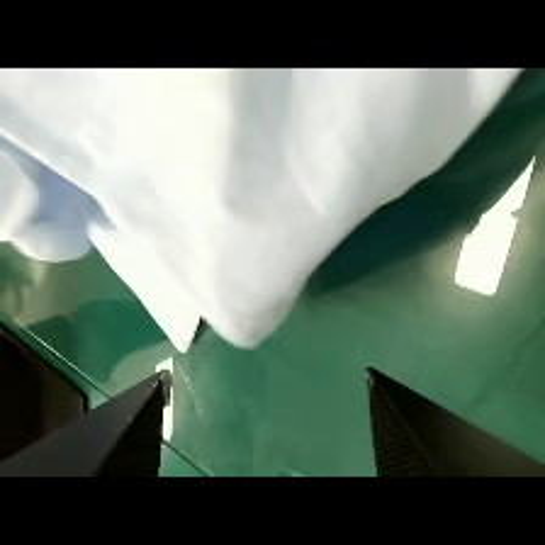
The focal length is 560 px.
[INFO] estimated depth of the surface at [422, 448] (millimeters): 133
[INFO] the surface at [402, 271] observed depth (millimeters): 241
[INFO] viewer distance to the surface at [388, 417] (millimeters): 158
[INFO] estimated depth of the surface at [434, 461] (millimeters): 127
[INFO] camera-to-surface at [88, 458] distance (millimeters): 110
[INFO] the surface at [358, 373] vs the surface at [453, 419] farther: surface at [358, 373]
